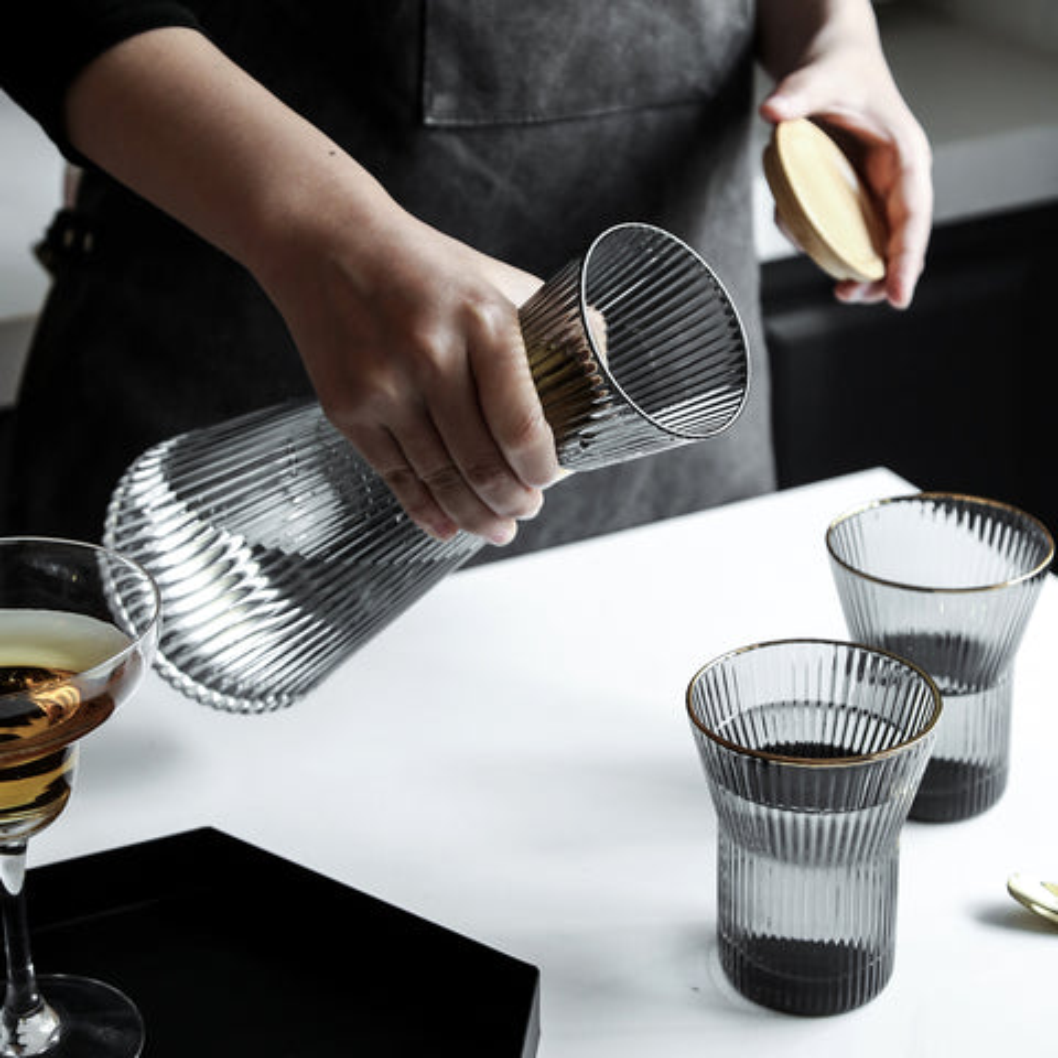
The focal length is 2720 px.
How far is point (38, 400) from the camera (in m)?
1.345
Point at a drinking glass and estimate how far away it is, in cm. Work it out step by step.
Pixel: (812, 812)
Edges: (803, 1010), (816, 640)
Span in the image = √((816 - 803)² + (1010 - 640)²) = 370 px
Actual span ≈ 12.2 cm
Distance = focal length · actual span / span in the image = 2720 · 12.2 / 370 = 89.7 cm
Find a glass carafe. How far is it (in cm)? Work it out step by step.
Pixel: (340, 530)
Edges: (159, 644), (728, 300)
Span in the image = √((728 - 159)² + (644 - 300)²) = 665 px
Actual span ≈ 24.7 cm
Distance = focal length · actual span / span in the image = 2720 · 24.7 / 665 = 101.0 cm
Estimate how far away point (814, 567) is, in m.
1.157
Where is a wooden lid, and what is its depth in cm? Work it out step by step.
Pixel: (825, 201)
Edges: (779, 124), (869, 281)
Span in the image = √((869 - 779)² + (281 - 124)²) = 181 px
Actual span ≈ 7.8 cm
Distance = focal length · actual span / span in the image = 2720 · 7.8 / 181 = 117.2 cm
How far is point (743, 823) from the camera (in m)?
0.884
